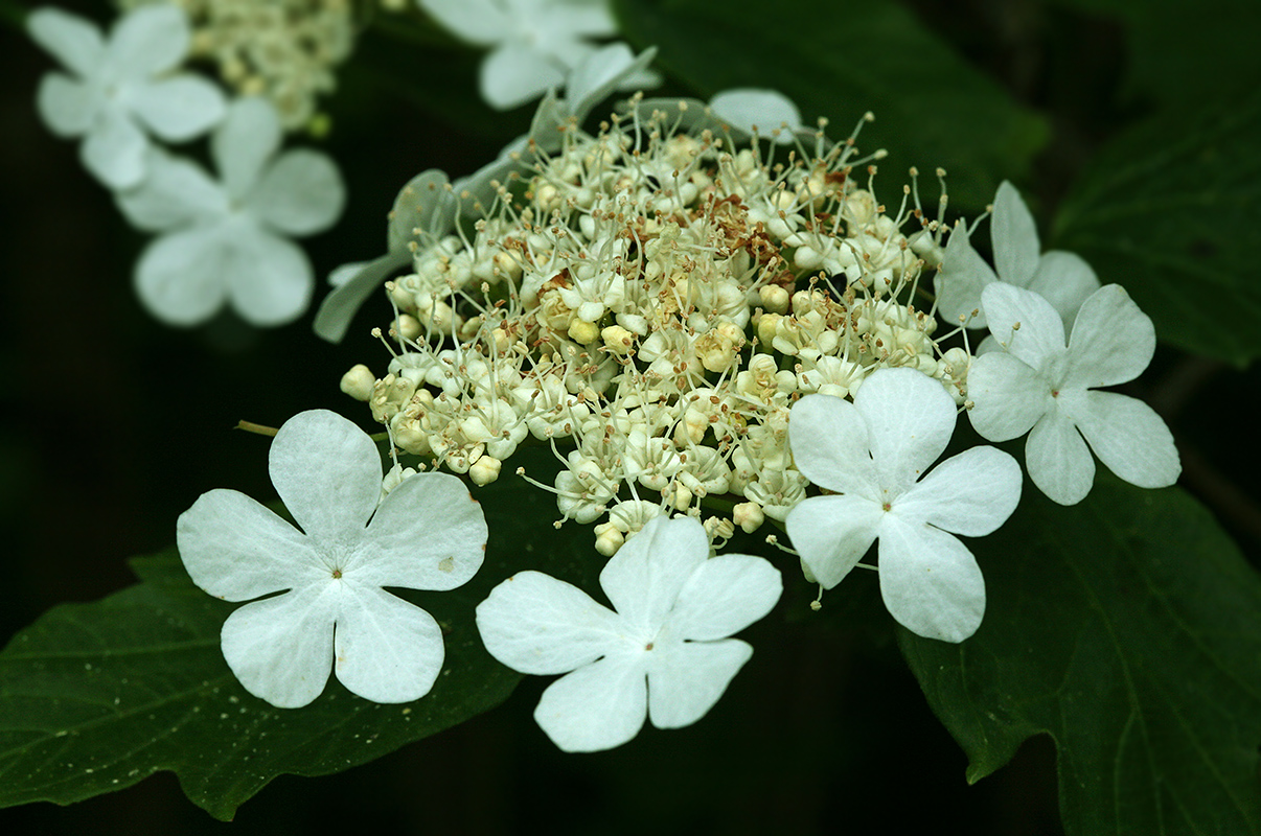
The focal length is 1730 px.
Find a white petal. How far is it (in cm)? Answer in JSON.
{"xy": [546, 624], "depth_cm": 12.0}
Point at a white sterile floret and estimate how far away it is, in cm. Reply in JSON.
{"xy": [333, 566], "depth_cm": 12.5}
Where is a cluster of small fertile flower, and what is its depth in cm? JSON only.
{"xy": [656, 321], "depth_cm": 12.9}
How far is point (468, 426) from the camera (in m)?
0.127
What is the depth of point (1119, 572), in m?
0.143
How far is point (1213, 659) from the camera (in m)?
0.141
